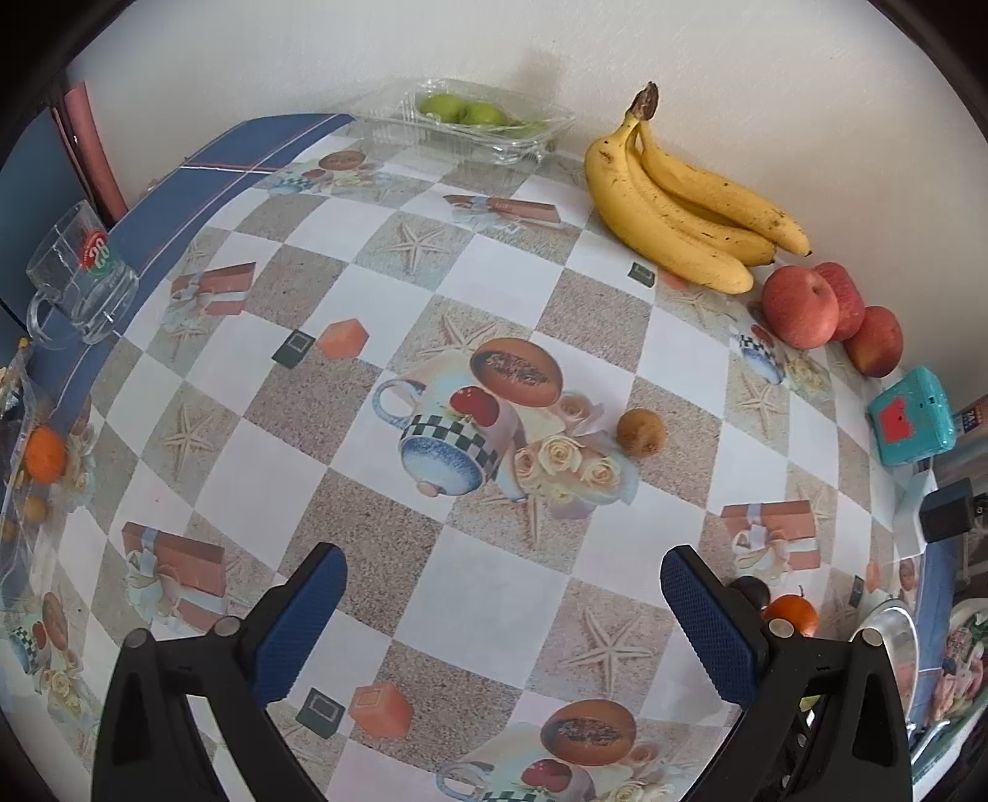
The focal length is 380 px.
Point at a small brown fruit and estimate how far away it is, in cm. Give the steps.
Position in the image: (640, 427)
Opposite edges: (641, 408), (641, 457)
Span in pixels = 457 - 408 = 49 px
Actual span ~ 2.5 cm
Distance = focal length * actual span / span in pixels = 380 * 2.5 / 49 = 19.4 cm
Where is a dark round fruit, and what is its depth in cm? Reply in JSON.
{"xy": [753, 588], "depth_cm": 15.8}
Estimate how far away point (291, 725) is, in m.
0.126
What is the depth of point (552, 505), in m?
0.186
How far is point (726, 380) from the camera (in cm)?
22.5
